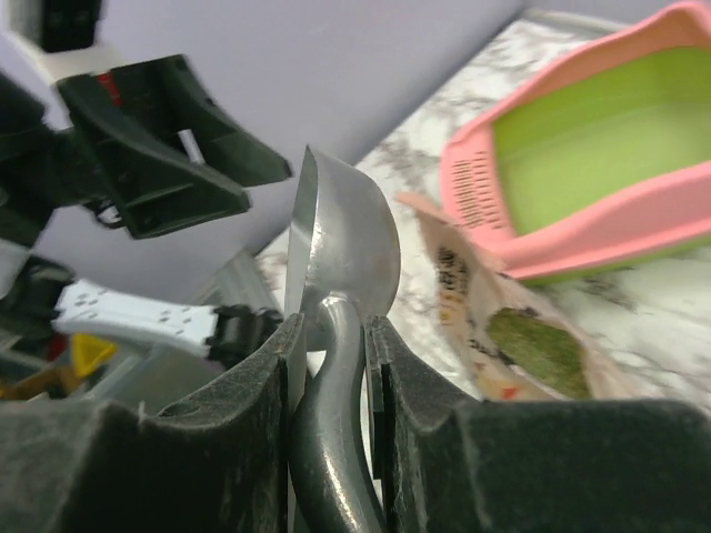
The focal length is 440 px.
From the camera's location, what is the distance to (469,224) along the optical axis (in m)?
0.554

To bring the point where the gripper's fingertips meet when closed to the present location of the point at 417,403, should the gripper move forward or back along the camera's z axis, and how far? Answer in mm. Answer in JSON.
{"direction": "back", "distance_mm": 75}

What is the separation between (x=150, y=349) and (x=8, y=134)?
0.651 metres

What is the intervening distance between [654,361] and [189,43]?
74.0 centimetres

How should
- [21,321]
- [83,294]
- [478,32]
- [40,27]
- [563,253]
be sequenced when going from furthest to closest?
[478,32], [83,294], [21,321], [563,253], [40,27]

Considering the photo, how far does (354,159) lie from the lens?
2.964 feet

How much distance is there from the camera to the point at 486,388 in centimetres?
42.4

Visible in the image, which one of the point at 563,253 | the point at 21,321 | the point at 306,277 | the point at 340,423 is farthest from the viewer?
the point at 21,321

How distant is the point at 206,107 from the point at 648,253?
490 mm

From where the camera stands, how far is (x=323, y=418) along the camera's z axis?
0.099 meters

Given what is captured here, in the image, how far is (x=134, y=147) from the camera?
0.838 feet

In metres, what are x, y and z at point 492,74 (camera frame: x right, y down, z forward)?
(0.249, -0.356, 0.800)

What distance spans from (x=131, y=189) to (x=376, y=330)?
0.217 meters

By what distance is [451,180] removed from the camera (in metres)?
0.607

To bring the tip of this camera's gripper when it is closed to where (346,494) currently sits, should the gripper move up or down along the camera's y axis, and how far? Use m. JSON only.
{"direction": "down", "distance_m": 0.024}

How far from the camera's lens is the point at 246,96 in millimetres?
730

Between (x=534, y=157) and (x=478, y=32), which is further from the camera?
(x=478, y=32)

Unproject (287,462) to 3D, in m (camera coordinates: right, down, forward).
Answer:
(-0.016, 0.043, 0.097)

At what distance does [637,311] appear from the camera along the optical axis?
49.5 centimetres

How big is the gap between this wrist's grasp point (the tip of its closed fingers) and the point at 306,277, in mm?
20

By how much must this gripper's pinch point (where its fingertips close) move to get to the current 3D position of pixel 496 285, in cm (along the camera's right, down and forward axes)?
(10.3, -0.6, 15.6)

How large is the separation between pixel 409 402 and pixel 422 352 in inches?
21.46

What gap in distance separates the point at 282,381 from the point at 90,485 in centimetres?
6.4

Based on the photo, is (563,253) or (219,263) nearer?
(563,253)

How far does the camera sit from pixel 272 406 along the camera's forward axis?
83 mm

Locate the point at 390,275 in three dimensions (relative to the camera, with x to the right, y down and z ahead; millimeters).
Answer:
(13, 3, 171)

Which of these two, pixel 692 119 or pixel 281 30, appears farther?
pixel 281 30
